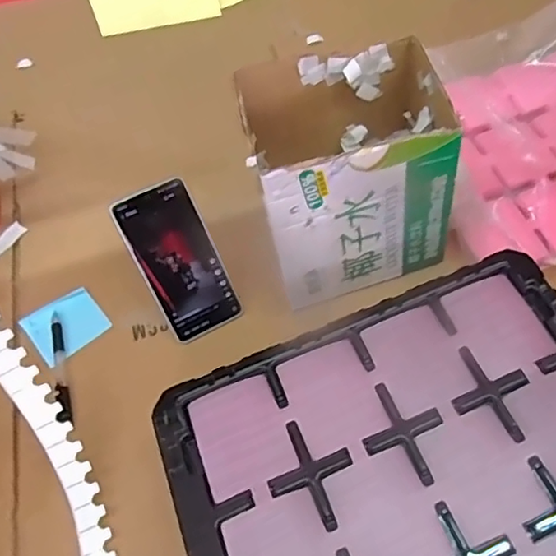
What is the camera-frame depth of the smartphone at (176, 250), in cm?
60.5
